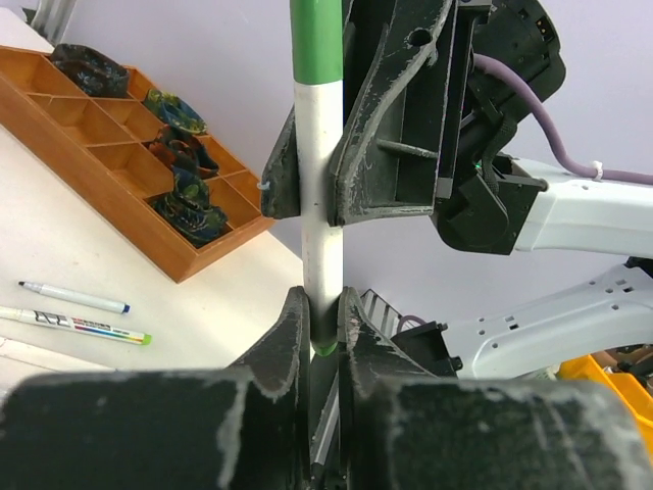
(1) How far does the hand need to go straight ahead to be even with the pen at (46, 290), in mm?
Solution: approx. 102 millimeters
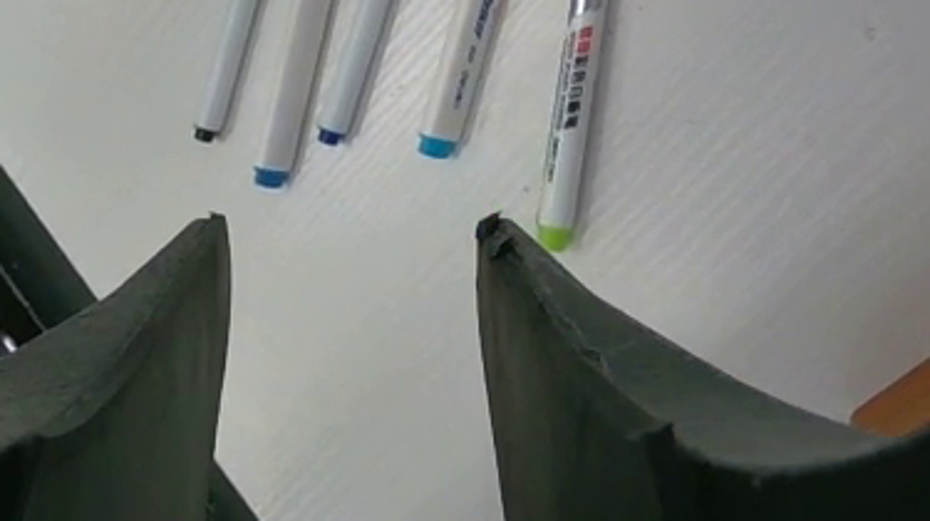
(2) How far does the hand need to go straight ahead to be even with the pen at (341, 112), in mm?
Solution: approx. 121 millimeters
